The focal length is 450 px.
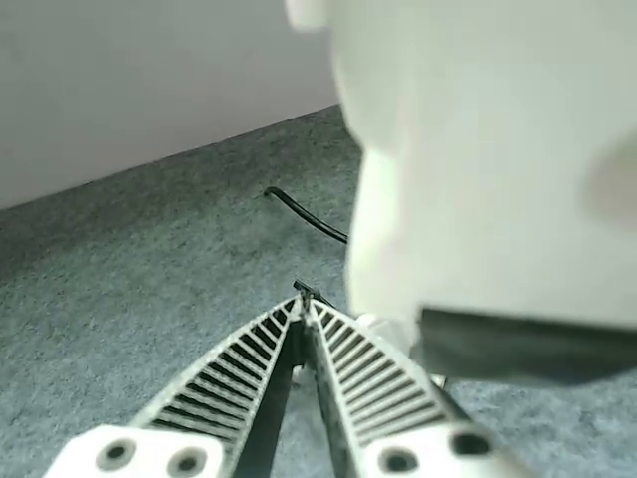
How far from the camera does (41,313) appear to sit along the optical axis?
33.8cm

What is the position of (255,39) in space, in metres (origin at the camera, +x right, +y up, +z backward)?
(-0.056, 0.178, -0.403)

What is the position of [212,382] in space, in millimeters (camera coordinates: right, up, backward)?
(-21, -29, -90)

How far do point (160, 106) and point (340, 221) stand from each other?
0.238 metres

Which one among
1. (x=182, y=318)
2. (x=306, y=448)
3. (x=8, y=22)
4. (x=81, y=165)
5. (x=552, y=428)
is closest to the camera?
(x=552, y=428)

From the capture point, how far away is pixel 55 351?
0.994 feet

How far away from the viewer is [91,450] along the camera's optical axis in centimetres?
7.1

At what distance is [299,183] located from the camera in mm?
365

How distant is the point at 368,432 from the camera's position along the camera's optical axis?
7.7cm

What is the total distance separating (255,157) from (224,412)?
35.4cm

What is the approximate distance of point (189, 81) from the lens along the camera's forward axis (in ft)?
1.386

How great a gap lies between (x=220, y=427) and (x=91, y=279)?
12.41 inches

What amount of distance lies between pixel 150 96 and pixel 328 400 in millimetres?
409

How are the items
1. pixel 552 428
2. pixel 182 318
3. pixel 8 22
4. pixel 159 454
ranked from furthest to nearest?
1. pixel 8 22
2. pixel 182 318
3. pixel 552 428
4. pixel 159 454

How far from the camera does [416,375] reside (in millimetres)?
89

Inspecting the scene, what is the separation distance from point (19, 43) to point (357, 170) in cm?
31.5

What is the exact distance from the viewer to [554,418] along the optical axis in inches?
7.22

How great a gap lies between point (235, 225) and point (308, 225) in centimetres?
6.3

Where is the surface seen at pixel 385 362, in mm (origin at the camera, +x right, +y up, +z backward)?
(14, -26, -93)

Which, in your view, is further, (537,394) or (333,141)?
(333,141)

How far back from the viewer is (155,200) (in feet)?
1.356

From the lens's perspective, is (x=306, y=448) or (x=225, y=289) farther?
(x=225, y=289)

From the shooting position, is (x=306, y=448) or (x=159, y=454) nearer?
(x=159, y=454)
